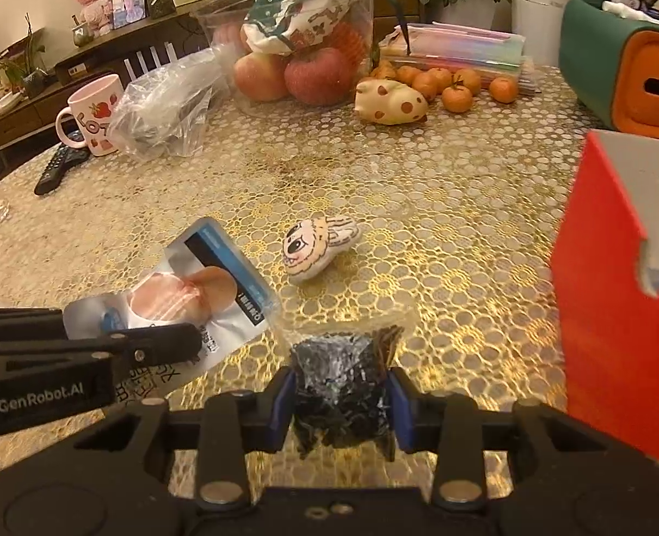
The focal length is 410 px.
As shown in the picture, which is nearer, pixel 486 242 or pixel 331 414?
pixel 331 414

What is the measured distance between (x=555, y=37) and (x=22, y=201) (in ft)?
5.690

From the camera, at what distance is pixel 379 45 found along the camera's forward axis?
487mm

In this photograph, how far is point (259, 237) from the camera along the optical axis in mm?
330

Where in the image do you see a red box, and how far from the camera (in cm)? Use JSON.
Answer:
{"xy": [618, 333], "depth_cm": 14.4}

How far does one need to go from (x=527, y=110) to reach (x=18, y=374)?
0.514 m

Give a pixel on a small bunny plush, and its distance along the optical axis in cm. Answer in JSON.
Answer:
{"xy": [316, 246], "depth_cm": 27.1}

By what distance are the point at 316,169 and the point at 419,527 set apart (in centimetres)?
36.3

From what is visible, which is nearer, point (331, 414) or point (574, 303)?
point (331, 414)

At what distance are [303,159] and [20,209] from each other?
1.444 feet

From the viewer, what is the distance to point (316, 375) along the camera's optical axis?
0.130 metres

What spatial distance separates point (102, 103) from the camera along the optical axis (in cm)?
45.7

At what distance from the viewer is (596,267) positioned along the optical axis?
0.176 metres

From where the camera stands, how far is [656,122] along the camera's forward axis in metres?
0.313

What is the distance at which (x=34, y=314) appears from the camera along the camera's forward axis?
171 millimetres

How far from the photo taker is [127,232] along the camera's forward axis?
14.60 inches

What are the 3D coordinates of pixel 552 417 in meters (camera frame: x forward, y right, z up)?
(0.077, 0.050, -0.033)

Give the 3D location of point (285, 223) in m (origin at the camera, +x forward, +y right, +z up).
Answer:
(0.337, -0.036, 0.037)

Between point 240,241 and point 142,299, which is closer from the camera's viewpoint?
point 142,299
